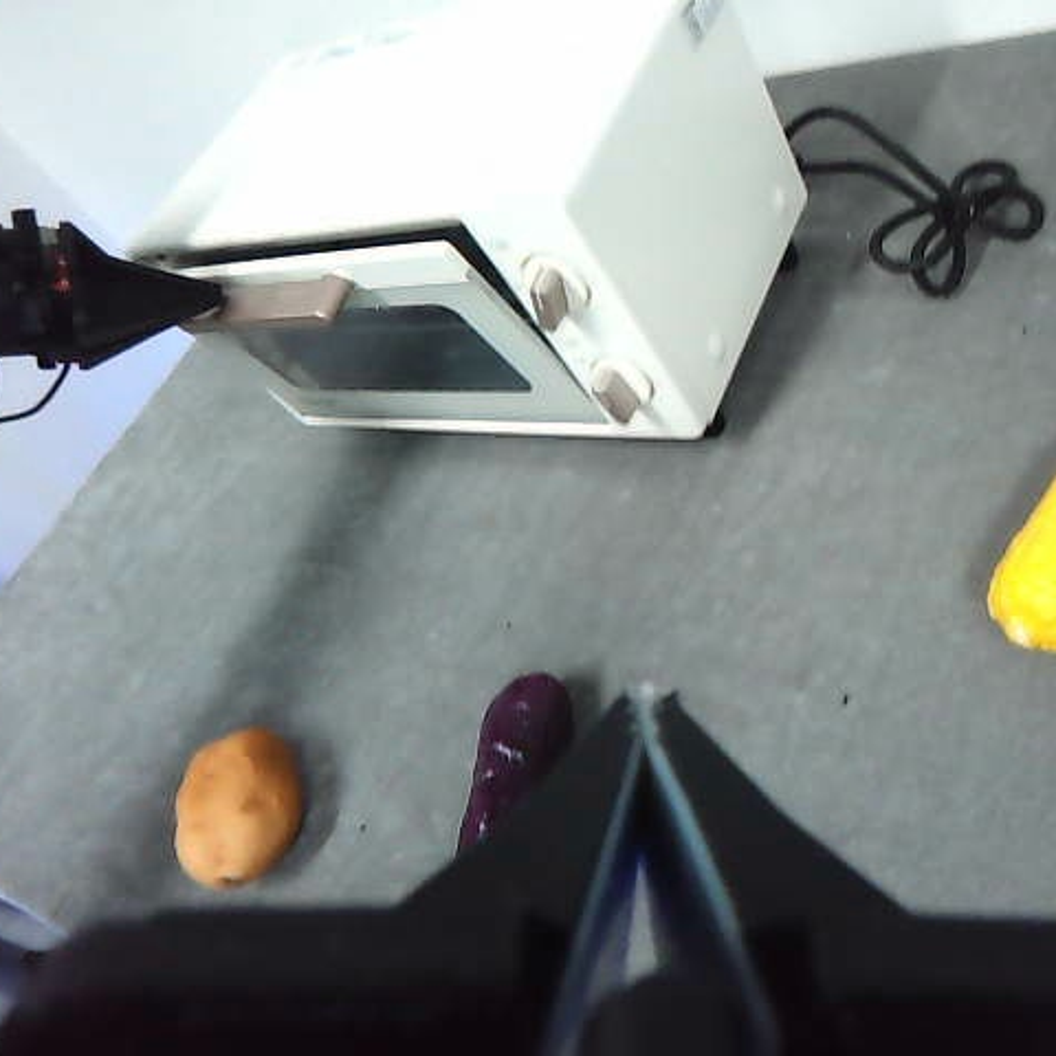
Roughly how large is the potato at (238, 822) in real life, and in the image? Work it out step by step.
True size ≈ 8.2 cm
Edge pixels: (238, 731), (238, 883)
Size in pixels = 883 - 731 = 152 px
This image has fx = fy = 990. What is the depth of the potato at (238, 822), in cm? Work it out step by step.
Depth = focal length * true size / size in pixels = 990 * 8.2 / 152 = 53.4 cm
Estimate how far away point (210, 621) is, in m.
0.714
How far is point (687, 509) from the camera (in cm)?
58.0
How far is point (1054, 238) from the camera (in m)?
0.576
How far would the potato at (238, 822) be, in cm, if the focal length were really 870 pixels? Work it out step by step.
Depth = focal length * true size / size in pixels = 870 * 8.2 / 152 = 46.9 cm
